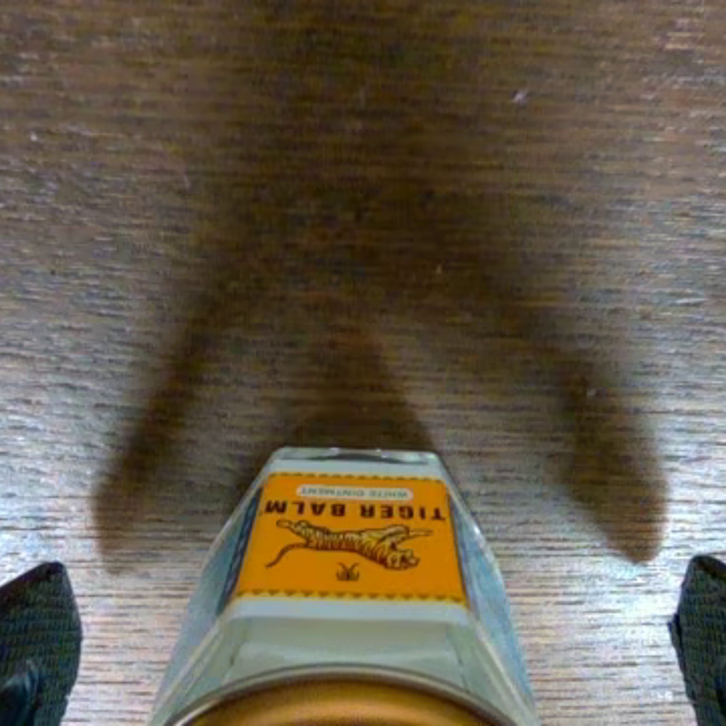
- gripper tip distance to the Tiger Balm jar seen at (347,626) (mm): 35
